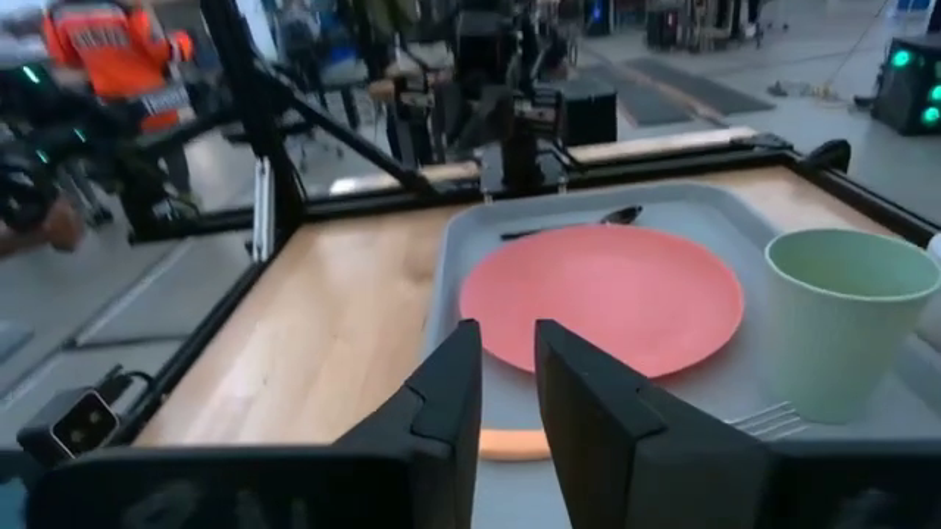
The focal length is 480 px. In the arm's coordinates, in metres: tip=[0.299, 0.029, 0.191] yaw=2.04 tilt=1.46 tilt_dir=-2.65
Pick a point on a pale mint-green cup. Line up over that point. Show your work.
Pale mint-green cup: pixel (854, 279)
Going straight down, the gripper lands: below the image
Gap right in the image ≈ 0.220 m
Gap up in the image ≈ 0.175 m
Image right, in the arm's axes = (cos(yaw), sin(yaw)) = (cos(2.04), sin(2.04)) = (-0.452, 0.892)
Image up, in the arm's axes = (-sin(yaw), cos(yaw)) = (-0.892, -0.452)
Move = gap right × image right + gap up × image up = 0.220 × (-0.452, 0.892) + 0.175 × (-0.892, -0.452) = (-0.256, 0.117) m
Goal = tip + move = (0.299, 0.029) + (-0.256, 0.117) = (0.043, 0.146) m
Distance to move = √((-0.256)² + 0.117²) = 0.281 m
Lined up before moving (within 0.02 m)? 0.281 ≥ 0.02, so no
